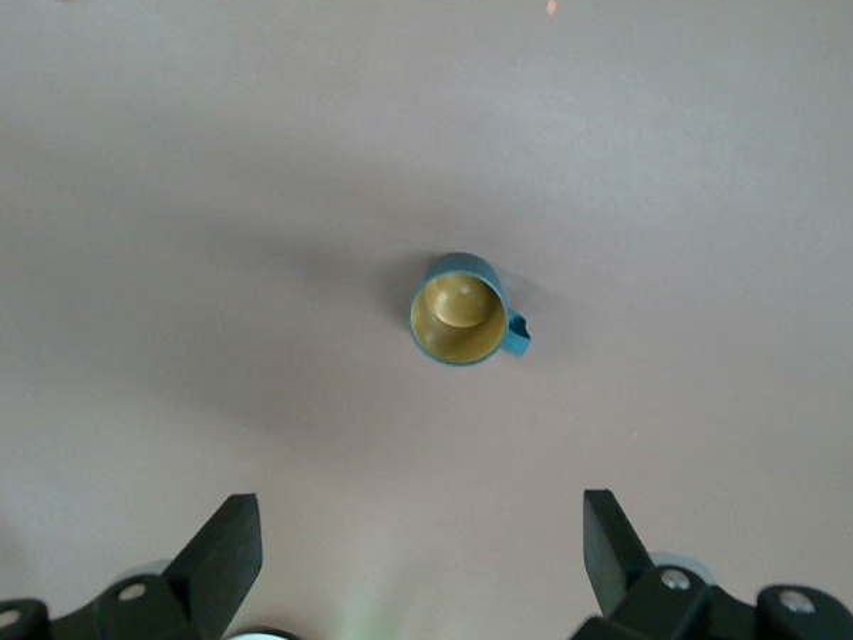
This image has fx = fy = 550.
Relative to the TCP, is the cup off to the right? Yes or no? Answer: Yes.
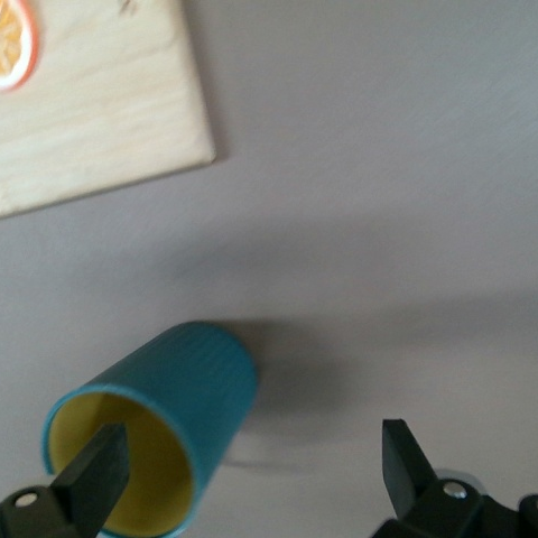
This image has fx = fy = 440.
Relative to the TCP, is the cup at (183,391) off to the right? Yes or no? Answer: No.
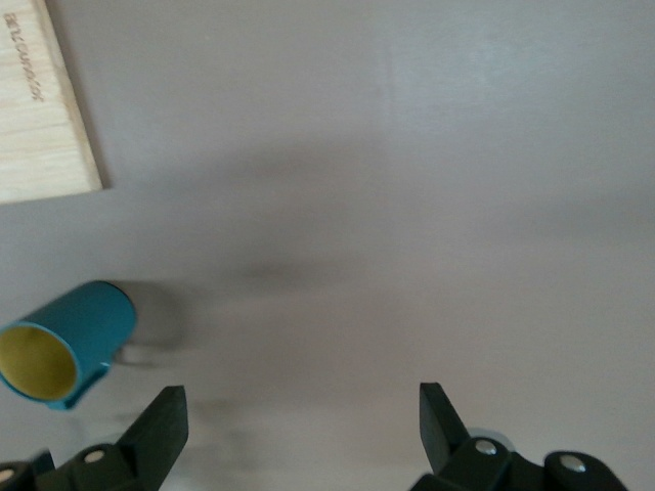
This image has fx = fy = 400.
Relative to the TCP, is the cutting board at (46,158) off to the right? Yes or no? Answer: No.
